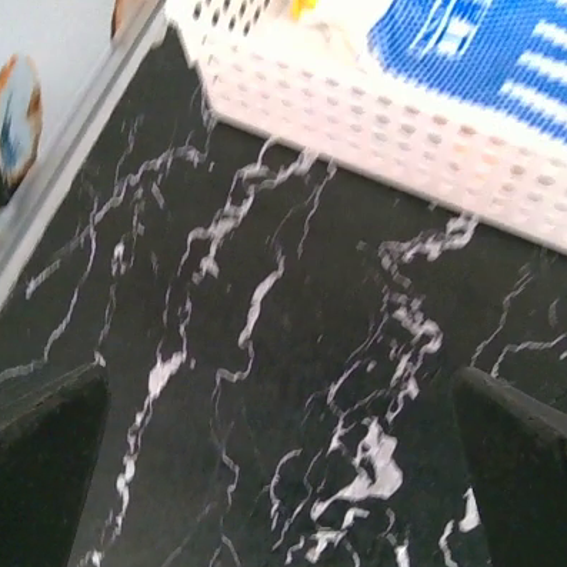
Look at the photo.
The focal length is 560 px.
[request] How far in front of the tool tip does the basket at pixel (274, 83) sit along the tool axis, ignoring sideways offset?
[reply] approx. 0.217 m
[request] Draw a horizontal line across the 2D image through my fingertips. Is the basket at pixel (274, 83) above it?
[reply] yes
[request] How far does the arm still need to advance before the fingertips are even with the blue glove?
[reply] approx. 0.268 m
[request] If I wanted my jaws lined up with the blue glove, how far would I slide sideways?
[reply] 0.123 m to the right
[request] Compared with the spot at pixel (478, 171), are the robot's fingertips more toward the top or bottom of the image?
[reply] bottom
